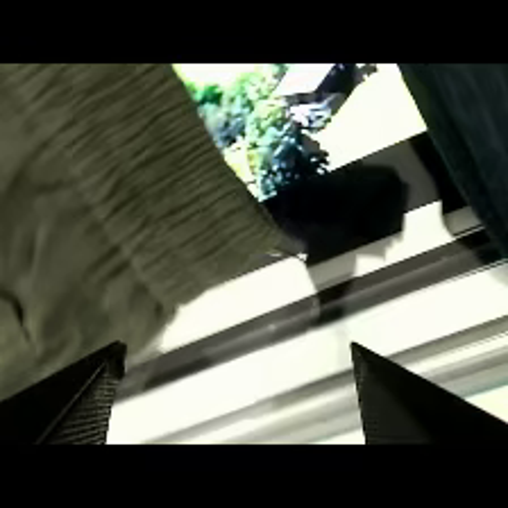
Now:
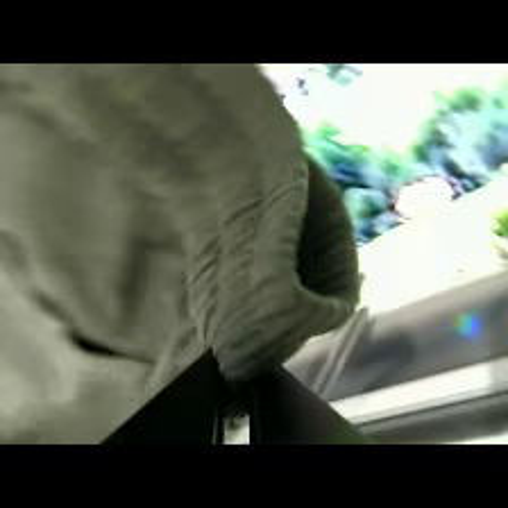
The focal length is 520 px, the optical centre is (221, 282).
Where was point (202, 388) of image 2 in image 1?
on the gripper
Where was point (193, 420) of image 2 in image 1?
on the gripper
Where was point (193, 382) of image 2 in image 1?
on the gripper
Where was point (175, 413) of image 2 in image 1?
on the gripper
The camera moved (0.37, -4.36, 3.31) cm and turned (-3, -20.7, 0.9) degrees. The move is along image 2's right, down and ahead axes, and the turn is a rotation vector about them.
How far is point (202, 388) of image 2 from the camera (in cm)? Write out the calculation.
Same point in image 1: it moves with the camera, so can't triangulate
Estimated depth ≈ 12.7 cm
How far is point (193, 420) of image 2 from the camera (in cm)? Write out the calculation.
Same point in image 1: it moves with the camera, so can't triangulate
Estimated depth ≈ 11.1 cm
